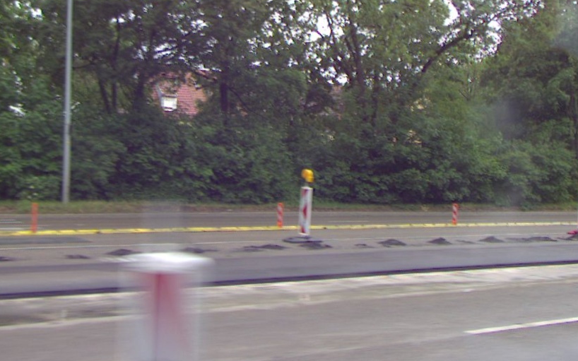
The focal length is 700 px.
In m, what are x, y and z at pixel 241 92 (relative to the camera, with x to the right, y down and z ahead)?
(-2.48, -4.24, 35.10)

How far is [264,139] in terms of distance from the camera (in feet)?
96.5

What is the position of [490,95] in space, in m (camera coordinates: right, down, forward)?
(12.63, -5.17, 45.67)

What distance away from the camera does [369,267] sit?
1185 cm

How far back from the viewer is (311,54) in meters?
42.8

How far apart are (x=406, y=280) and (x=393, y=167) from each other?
23.2 metres

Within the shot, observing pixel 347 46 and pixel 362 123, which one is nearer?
pixel 362 123

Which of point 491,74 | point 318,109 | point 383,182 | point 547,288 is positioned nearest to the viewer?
point 547,288

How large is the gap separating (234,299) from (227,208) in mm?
17660

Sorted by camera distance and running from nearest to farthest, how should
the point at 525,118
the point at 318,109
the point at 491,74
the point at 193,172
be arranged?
1. the point at 193,172
2. the point at 318,109
3. the point at 491,74
4. the point at 525,118

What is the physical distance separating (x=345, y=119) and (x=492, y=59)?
817 centimetres

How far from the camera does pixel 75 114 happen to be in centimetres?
2460

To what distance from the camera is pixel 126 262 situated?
1085 cm

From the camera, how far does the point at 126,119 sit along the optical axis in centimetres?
2601

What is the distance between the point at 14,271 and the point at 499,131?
38.1 m

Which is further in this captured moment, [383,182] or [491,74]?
[491,74]

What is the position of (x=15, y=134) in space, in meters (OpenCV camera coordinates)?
(-9.39, -1.52, 23.10)

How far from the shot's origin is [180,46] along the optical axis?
2711 centimetres

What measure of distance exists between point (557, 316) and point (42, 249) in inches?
325

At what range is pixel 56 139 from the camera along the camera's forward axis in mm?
23971

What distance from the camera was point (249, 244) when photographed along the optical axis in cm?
1411

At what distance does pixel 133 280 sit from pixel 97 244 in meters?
3.95

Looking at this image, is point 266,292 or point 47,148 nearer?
point 266,292
